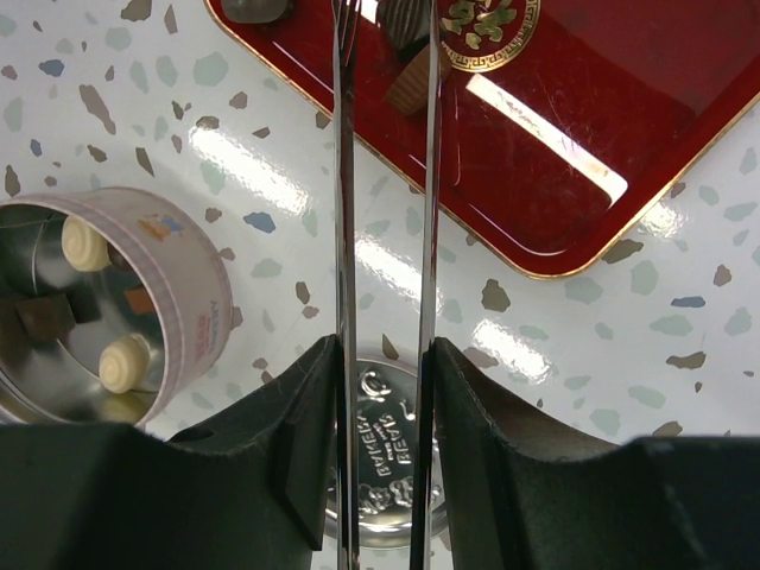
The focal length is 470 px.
[request] Does the part of the round tin at (49, 377) lie within pixel columns 0 to width / 2?
[reply] Yes.
[request] If this photo were printed mirror-reversed across a two-page spread, which page would the round tin at (49, 377) be on, right or left?
[reply] Right.
